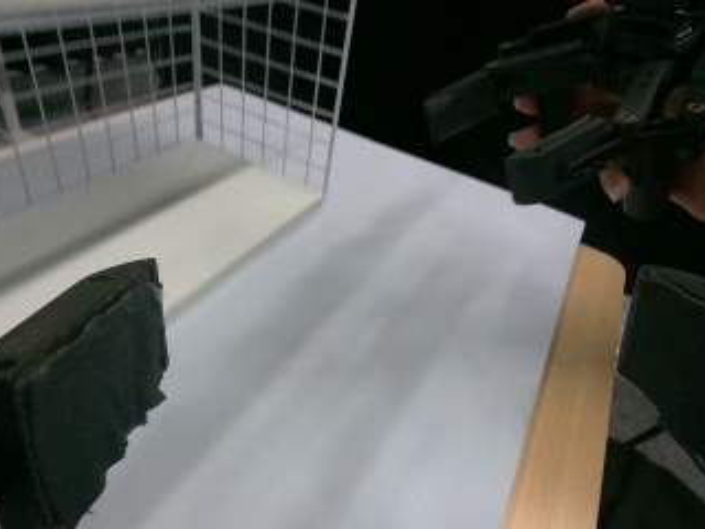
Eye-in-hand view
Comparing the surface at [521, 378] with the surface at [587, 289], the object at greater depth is the surface at [587, 289].
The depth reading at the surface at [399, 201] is 49 cm.
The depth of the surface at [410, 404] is 30 cm.
